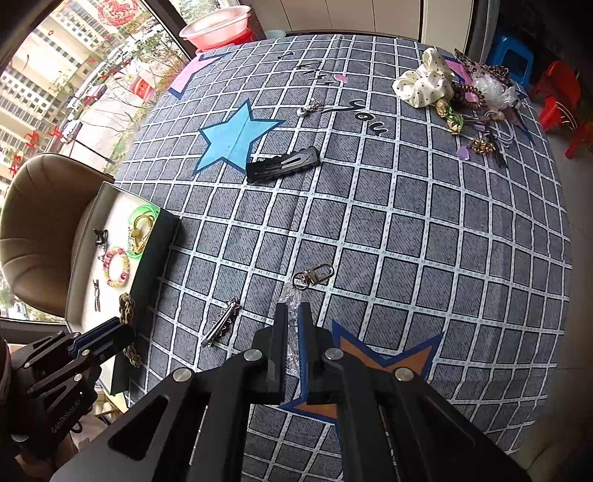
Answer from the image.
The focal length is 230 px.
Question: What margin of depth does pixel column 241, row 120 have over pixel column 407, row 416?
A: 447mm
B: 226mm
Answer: B

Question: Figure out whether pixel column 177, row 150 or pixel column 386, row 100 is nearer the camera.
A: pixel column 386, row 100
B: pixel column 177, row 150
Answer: A

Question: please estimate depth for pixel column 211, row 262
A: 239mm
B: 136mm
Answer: A

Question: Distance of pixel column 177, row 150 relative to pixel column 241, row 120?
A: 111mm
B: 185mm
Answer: A

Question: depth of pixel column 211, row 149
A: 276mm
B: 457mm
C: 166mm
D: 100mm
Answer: A

